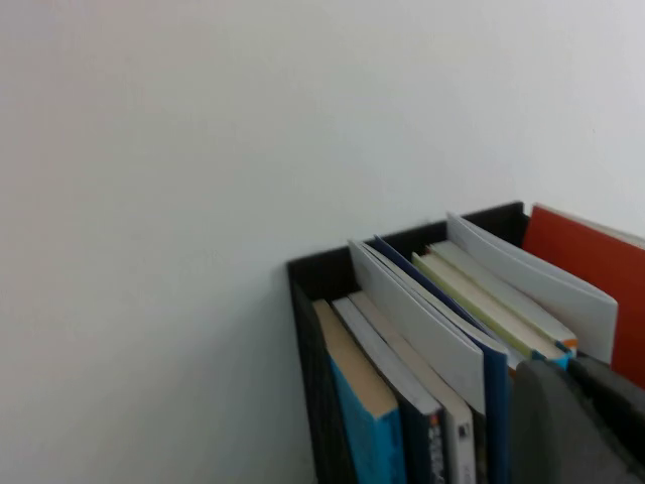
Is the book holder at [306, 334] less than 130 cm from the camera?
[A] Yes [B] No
[A] Yes
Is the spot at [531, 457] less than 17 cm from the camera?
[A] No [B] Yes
[B] Yes
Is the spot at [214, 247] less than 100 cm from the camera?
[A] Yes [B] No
[A] Yes
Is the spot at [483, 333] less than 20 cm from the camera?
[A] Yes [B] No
[B] No
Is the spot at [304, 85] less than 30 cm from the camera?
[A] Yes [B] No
[B] No
